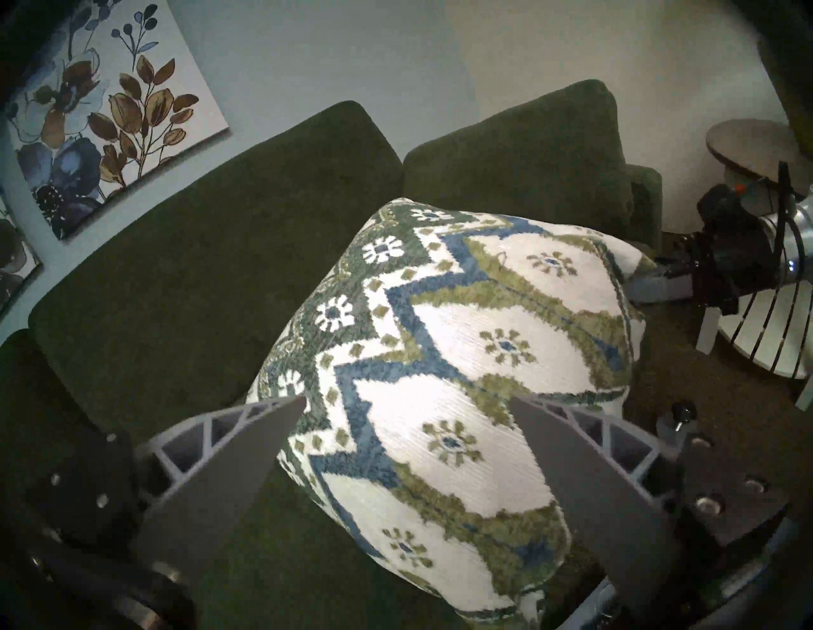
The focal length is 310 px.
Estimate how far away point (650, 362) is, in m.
0.863
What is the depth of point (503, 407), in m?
0.208
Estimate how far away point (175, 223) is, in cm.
59.1
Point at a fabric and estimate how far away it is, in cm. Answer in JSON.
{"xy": [159, 329], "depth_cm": 56.5}
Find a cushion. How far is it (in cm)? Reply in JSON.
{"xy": [447, 313], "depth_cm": 24.4}
